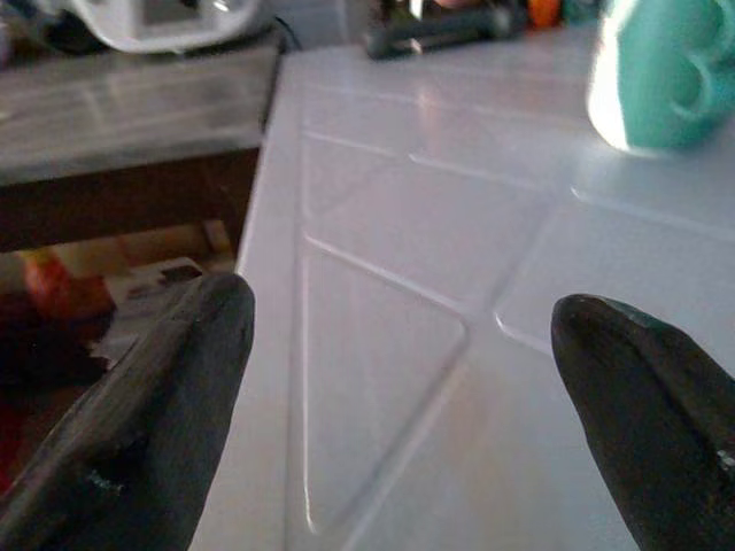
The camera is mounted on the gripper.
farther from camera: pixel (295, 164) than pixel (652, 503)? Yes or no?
Yes.
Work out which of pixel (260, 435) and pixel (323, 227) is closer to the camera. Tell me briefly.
Pixel (260, 435), by the look of it.
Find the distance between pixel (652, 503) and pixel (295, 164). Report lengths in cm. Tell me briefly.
They're about 27.8 centimeters apart.
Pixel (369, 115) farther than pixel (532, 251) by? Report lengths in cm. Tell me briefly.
by 18.3 centimeters
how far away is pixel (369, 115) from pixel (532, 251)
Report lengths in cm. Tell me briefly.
It comes to 23.0 centimeters.
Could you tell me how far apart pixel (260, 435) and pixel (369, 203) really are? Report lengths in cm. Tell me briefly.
It's about 14.7 centimeters.
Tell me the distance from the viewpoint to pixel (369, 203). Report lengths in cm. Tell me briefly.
The depth is 24.8 centimeters.
